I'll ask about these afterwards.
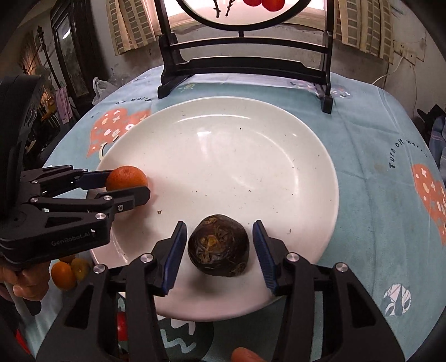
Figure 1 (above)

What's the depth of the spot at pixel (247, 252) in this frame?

Around 10.9 cm.

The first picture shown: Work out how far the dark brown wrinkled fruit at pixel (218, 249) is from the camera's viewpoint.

Around 10.5 cm.

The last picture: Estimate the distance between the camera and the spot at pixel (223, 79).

Around 34.7 cm.

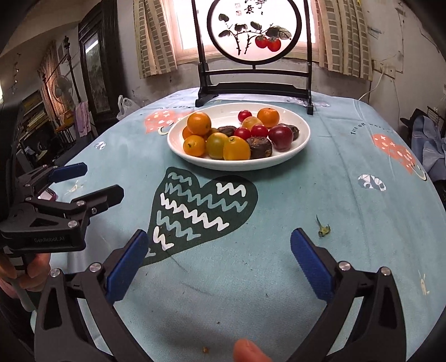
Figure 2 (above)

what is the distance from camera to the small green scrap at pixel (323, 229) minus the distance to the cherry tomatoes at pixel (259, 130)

Around -10.9 cm.

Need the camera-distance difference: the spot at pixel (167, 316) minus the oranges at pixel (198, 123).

Around -13.3 cm.

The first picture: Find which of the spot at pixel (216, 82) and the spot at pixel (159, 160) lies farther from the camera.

The spot at pixel (216, 82).

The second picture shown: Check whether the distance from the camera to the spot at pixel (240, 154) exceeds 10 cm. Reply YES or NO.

YES.

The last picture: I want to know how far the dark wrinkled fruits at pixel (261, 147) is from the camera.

Around 23.0 cm.

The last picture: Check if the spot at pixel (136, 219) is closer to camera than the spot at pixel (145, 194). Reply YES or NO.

YES.

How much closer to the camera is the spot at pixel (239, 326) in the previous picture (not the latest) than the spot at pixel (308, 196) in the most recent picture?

9.6 cm.

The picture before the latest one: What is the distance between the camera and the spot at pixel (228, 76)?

Around 35.3 cm.

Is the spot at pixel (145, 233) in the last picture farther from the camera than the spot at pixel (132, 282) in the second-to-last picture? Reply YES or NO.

YES.

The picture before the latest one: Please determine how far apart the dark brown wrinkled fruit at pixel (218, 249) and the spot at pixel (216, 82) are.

Around 35.4 cm.

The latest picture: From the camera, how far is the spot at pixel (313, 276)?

Around 7.4 cm.

